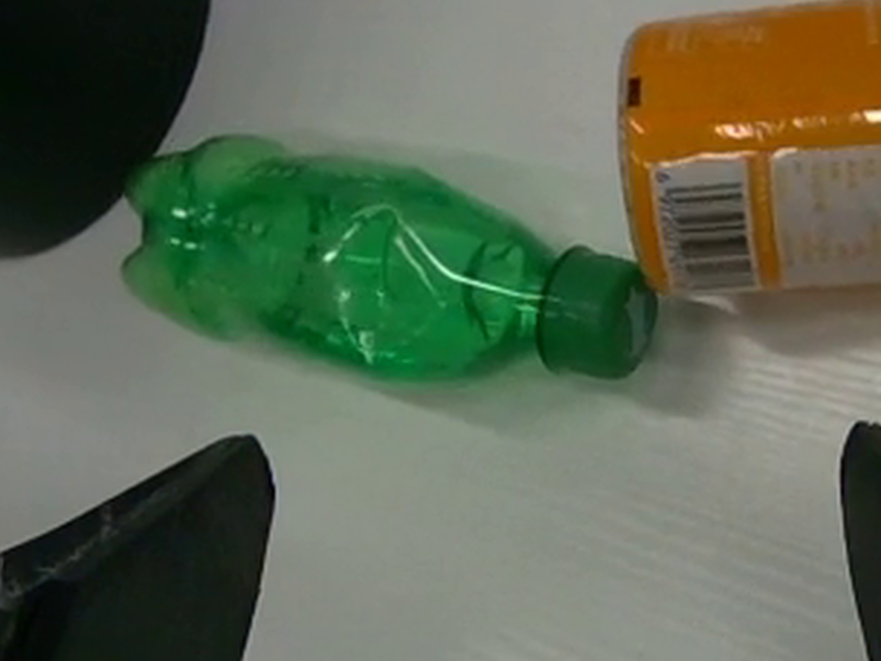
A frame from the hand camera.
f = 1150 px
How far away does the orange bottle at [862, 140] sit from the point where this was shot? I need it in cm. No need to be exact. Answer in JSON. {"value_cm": 23}
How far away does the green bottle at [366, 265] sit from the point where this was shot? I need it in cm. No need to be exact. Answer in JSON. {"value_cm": 30}
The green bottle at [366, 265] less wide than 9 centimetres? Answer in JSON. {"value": true}
